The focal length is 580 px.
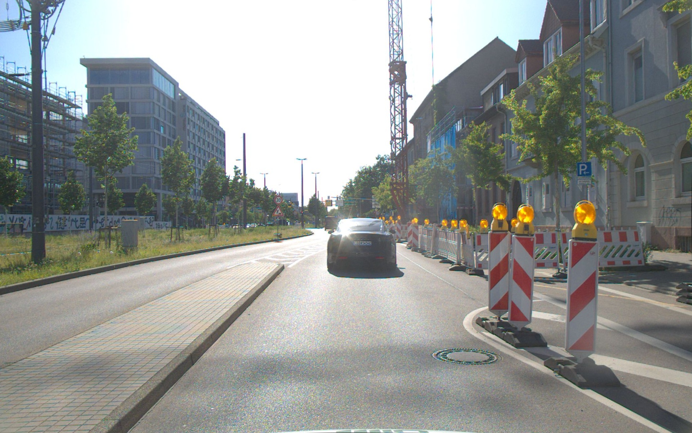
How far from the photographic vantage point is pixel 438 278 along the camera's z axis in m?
14.1

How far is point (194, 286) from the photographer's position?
11542 mm

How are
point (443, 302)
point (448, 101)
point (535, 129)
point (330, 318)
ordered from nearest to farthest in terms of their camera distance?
point (330, 318), point (443, 302), point (535, 129), point (448, 101)

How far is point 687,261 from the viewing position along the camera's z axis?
1567 centimetres

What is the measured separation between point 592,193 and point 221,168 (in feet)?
87.6

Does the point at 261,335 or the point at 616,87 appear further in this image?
the point at 616,87

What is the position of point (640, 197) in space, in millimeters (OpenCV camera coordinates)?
(11167, -577, 22483)

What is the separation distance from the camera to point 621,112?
910 inches

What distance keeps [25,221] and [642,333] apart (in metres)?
75.7

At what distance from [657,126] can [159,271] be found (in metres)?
17.3

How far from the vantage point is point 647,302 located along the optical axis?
1010 centimetres

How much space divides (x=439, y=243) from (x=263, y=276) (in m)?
9.94

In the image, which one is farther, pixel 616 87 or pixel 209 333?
pixel 616 87

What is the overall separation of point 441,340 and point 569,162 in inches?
503

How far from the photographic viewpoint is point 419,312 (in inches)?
361

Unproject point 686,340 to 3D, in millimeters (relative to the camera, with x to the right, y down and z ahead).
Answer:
(4079, 1485, 7101)

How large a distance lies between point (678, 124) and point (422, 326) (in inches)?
611

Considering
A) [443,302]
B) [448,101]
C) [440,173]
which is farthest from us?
[448,101]

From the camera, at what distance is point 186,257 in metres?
21.3

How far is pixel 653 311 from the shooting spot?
9181mm

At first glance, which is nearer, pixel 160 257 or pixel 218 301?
pixel 218 301

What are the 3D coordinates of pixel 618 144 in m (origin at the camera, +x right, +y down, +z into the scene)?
(9.00, -2.19, 19.64)

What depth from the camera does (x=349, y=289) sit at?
11.9 metres
